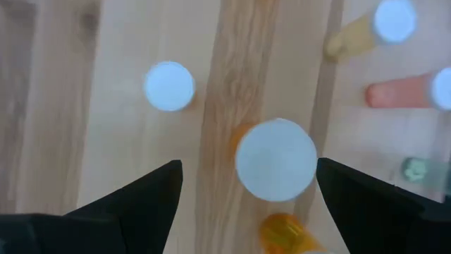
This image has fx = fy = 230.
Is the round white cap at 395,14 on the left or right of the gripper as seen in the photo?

right

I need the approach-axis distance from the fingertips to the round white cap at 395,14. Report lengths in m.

0.049

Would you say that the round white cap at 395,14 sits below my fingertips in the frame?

no

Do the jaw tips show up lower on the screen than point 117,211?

no

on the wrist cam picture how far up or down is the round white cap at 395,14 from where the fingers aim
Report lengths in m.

up: 0.073

